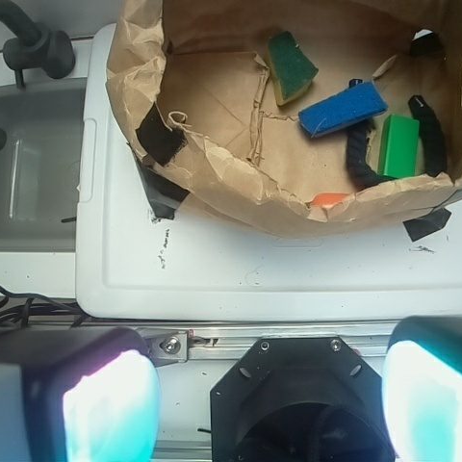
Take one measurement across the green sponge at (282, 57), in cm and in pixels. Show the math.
Actual size ~ 5.8 cm
Edges: (272, 37), (301, 94)
Size in pixels = sqrt((301 - 272)**2 + (94 - 37)**2) = 64 px
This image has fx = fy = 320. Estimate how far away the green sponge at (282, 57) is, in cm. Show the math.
Depth = focal length * actual size / size in pixels = 320 * 5.8 / 64 = 29.0 cm
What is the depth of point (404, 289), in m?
0.28
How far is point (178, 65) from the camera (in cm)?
30.0
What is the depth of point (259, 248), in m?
0.28
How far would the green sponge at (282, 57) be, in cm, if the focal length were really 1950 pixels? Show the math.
Depth = focal length * actual size / size in pixels = 1950 * 5.8 / 64 = 176.7 cm
